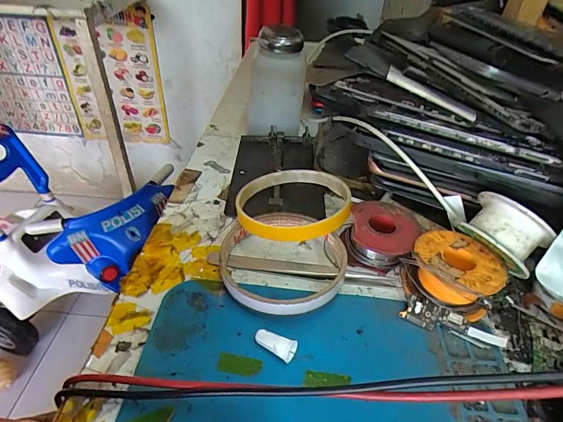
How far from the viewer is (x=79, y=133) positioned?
5.130 ft

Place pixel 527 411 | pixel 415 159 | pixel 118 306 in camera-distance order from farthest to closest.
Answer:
pixel 415 159 → pixel 118 306 → pixel 527 411

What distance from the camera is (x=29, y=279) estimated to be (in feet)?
3.30

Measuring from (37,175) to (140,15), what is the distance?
670mm

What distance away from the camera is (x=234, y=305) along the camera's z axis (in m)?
0.22

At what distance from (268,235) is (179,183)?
0.382 feet

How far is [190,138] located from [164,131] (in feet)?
0.39

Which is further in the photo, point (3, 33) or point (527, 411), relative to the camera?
point (3, 33)

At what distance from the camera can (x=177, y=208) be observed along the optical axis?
289mm

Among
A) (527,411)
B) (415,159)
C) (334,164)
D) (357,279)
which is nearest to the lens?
(527,411)

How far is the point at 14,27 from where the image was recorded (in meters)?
1.31

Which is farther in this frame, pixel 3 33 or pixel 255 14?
pixel 255 14

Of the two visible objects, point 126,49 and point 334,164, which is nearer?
point 334,164

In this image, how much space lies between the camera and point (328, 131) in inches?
13.02

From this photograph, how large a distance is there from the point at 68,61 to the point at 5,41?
213 mm

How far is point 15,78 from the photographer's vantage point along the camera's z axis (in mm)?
1432

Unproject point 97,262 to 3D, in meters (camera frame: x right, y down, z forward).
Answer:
(-0.437, 0.122, 0.872)

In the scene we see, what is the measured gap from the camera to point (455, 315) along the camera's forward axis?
21.9cm

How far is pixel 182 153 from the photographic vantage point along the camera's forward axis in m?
1.59

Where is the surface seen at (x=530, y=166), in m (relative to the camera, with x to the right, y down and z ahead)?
(0.177, -0.032, 0.259)

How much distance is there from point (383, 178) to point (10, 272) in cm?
108.8

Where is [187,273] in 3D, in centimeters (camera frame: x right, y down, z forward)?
(-6.2, 4.1, 24.0)

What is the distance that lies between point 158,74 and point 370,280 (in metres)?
1.42
